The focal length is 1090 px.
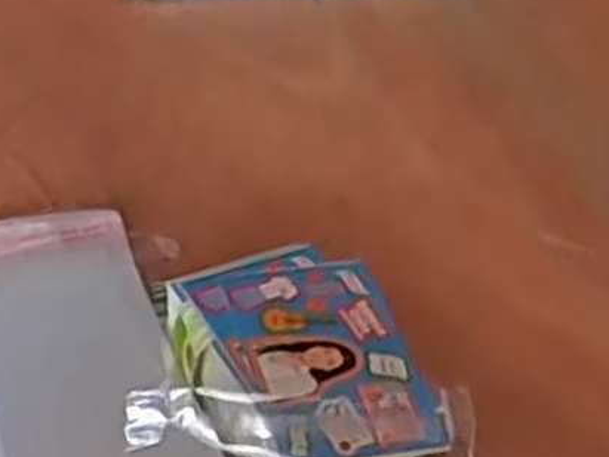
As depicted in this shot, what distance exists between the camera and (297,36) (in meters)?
0.65

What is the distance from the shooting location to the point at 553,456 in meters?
0.41

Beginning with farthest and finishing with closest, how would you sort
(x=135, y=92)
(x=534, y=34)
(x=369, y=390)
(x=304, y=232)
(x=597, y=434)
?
(x=534, y=34), (x=135, y=92), (x=304, y=232), (x=597, y=434), (x=369, y=390)

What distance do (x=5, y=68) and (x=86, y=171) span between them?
0.11 m

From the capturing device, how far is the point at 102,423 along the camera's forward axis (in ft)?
1.26

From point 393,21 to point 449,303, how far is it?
25.8 centimetres

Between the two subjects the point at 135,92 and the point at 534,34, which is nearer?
the point at 135,92

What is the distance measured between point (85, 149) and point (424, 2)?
10.65 inches

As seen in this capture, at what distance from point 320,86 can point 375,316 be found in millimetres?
230

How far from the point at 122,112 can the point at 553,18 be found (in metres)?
0.30

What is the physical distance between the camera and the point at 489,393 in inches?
17.08

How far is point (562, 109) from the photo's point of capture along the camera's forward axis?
0.61m

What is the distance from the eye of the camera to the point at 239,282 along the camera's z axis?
1.344 feet

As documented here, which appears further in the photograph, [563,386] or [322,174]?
[322,174]

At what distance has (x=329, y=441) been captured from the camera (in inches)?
14.01

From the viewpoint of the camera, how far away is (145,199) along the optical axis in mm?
508

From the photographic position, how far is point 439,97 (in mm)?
612

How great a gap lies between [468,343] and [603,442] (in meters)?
0.07

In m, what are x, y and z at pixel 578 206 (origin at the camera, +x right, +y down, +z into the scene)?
(0.135, -0.011, 0.542)

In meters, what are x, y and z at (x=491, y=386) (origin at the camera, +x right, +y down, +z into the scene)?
(0.074, 0.063, 0.437)

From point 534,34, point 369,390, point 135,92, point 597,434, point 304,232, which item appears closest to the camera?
point 369,390

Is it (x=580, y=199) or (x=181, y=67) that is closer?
(x=580, y=199)

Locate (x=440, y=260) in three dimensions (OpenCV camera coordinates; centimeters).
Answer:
(6.2, 1.4, 49.8)
